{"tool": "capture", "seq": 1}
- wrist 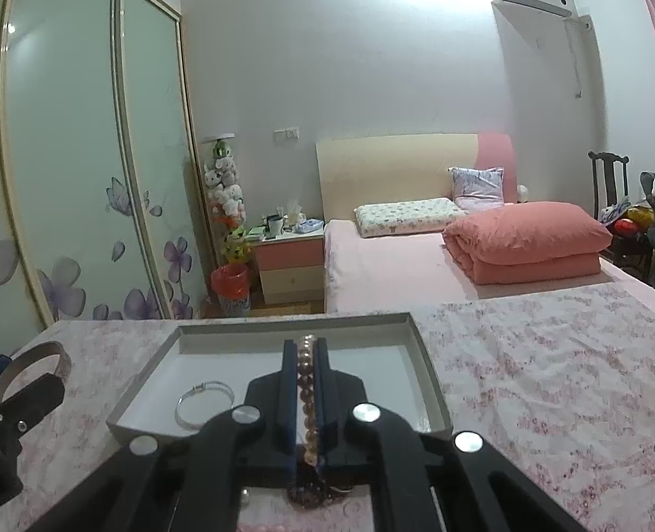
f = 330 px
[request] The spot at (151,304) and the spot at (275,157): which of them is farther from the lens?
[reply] The spot at (275,157).
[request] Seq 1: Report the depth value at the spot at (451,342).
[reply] 0.40 m.
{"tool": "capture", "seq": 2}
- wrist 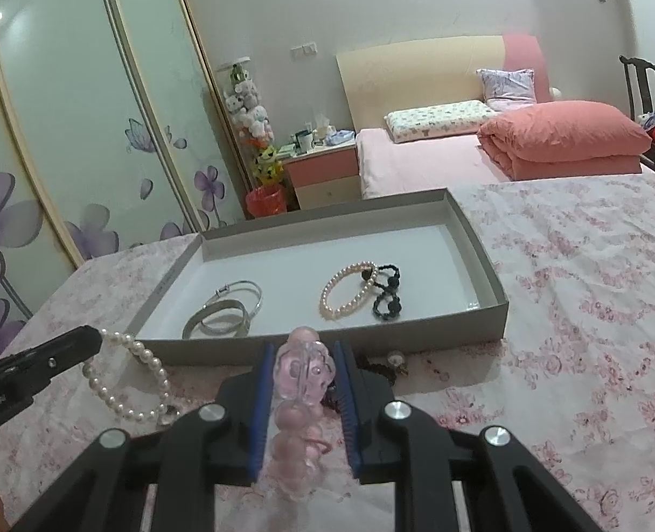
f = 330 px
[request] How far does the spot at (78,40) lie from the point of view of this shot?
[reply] 0.85 m.
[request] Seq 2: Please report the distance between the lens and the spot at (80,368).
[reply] 0.29 m.
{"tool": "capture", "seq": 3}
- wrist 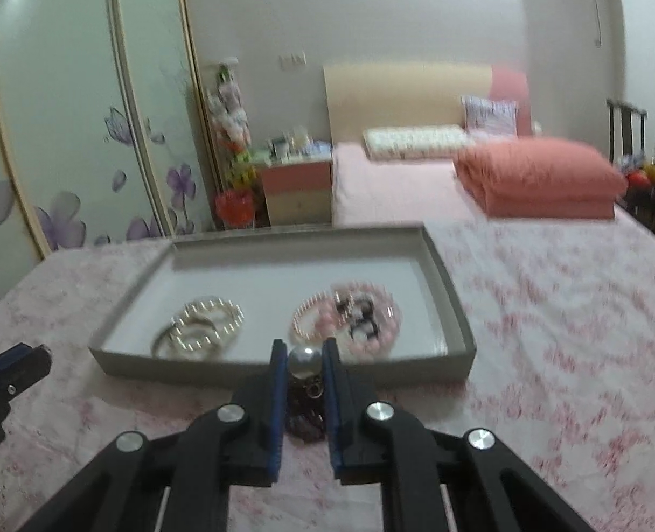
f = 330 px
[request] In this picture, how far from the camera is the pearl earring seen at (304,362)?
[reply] 0.12 m.
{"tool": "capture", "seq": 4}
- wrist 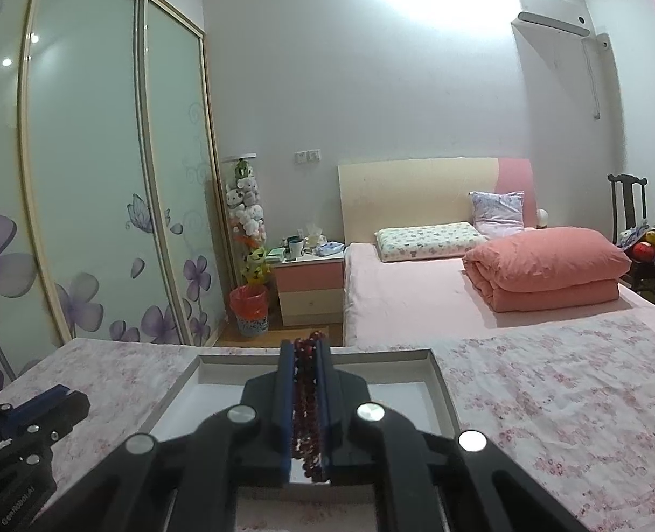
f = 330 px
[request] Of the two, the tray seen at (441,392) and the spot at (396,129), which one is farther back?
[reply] The spot at (396,129).
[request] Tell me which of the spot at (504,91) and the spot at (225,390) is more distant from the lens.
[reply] The spot at (504,91).
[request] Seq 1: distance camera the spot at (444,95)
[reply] 2.08 m.
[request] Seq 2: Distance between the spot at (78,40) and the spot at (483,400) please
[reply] 1.68 m.
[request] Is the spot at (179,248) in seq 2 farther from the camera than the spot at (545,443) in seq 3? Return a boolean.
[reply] True
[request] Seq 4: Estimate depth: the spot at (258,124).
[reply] 2.20 m.
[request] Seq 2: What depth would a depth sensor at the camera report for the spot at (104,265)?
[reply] 0.54 m.
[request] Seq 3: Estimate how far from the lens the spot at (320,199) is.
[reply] 2.06 m.
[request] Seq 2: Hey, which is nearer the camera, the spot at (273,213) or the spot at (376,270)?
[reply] The spot at (376,270).
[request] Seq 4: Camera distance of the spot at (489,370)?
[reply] 0.39 m.
